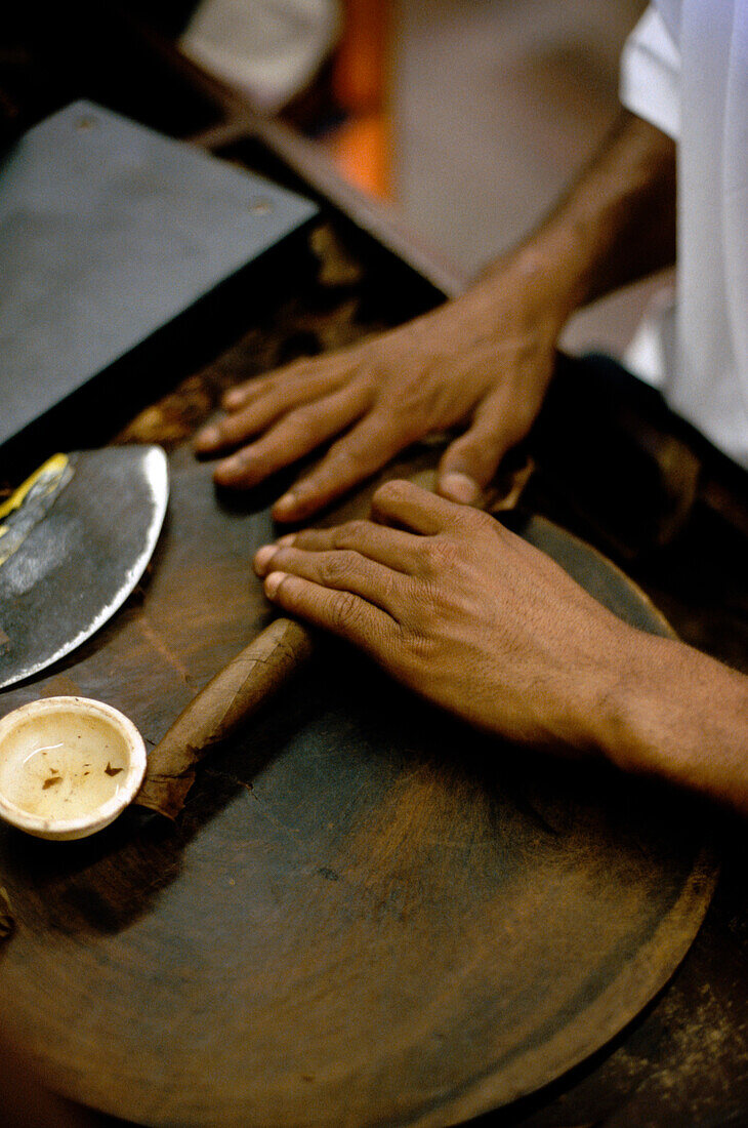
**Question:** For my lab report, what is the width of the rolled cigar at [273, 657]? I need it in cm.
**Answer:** 1.9

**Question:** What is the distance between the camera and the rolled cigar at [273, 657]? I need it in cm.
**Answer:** 37.5

